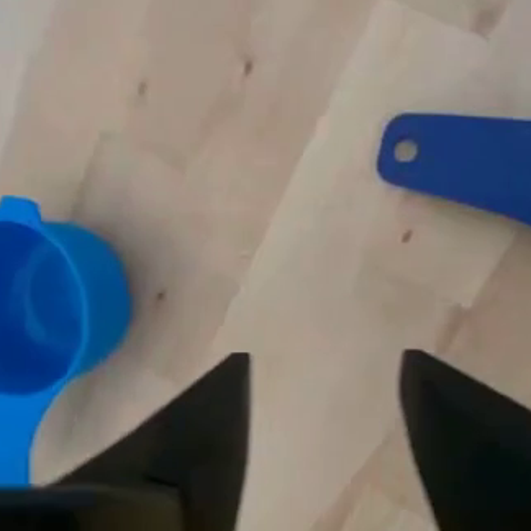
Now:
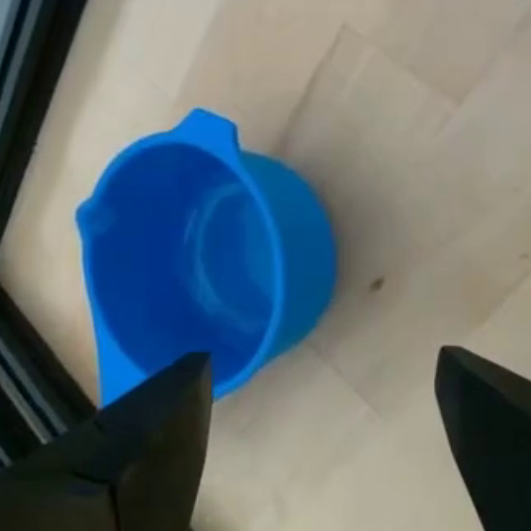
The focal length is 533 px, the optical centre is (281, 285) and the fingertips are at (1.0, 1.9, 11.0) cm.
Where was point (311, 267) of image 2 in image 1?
[108, 289]
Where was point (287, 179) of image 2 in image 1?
[83, 236]
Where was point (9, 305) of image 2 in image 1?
out of view
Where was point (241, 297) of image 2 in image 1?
[61, 327]
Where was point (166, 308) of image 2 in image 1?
[7, 348]
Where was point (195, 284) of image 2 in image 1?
[27, 323]
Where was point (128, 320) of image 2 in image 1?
out of view
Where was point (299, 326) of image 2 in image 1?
[108, 338]
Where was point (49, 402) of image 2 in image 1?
out of view
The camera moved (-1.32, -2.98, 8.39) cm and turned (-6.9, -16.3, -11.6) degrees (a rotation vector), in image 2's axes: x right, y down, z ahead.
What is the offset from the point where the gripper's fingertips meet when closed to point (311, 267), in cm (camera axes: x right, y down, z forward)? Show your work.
Match in image 1: (108, 289)
Lens distortion: small
With the camera's turn undone = (108, 289) rotated by (6.9, 16.3, 11.6) degrees = (273, 207)
Shift in y = 207 - 267 = -60 px
Pixels from centre = 207 - 285 = -78 px
Depth = (focal length * move down - pixels from centre * move ahead) / shift = (533 * (-2.98) - (-78) * 8.39) / (-60) = (-1588.34 - (-654.42)) / (-60) = -933.92 / (-60) = 15.6 cm
Right of the camera = (x - centre x) * depth / focal length = (311 - 281) * 15.6 / 533 = 0.9 cm
Down from the camera = (y - centre y) * depth / focal length = (267 - 285) * 15.6 / 533 = -0.5 cm
From the fingertips = (right, down, depth) - fingertips = (0.9, -0.5, 15.6) - (1.0, 1.9, 11.0) = (-0.1, -2.4, 4.6) cm
Between the fingers? no
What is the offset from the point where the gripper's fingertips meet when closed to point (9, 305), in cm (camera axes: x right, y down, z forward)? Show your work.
Match in image 1: out of view, so can't triangulate
Estimated depth ~ 28.6 cm
Right of the camera = (x - centre x) * depth / focal length = (9 - 281) * 28.6 / 533 = -14.6 cm
Down from the camera = (y - centre y) * depth / focal length = (305 - 285) * 28.6 / 533 = 1.1 cm
From the fingertips = (right, down, depth) - fingertips = (-14.6, 1.1, 28.6) - (1.0, 1.9, 11.0) = (-15.6, -0.8, 17.6) cm
Between the fingers? no
